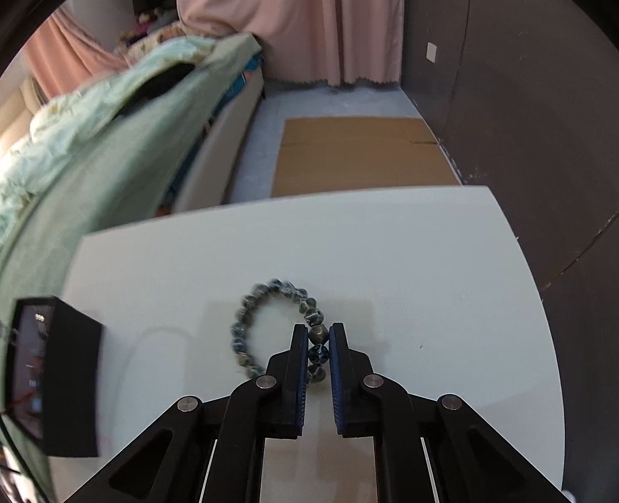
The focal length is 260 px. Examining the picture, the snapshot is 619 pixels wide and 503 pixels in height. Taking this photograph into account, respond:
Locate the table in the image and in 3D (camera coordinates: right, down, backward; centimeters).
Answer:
[437, 272], at (8.8, 1.3, -16.1)

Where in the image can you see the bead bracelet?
(246, 326)

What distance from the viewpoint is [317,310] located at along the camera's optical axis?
14.1cm

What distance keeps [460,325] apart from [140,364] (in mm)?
226

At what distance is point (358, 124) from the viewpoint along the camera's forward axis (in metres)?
1.05

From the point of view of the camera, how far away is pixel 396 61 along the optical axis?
3.581 ft

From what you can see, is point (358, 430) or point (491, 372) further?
point (491, 372)

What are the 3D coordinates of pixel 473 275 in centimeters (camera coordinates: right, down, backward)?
(11.6, 1.6, -15.4)

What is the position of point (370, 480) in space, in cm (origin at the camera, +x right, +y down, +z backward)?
(3.3, 12.7, -9.7)

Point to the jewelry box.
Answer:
(69,380)

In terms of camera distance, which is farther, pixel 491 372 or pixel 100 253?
pixel 100 253

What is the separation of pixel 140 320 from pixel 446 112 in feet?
3.65

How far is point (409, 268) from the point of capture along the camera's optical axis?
6.50 inches

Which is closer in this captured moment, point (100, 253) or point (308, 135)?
point (100, 253)

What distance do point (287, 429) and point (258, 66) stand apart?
146.2 centimetres

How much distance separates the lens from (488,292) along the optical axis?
5.75 inches

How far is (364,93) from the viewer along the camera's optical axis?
1.25m

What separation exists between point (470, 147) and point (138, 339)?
95.0 centimetres

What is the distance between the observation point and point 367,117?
1.08m

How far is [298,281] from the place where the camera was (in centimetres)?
17.0
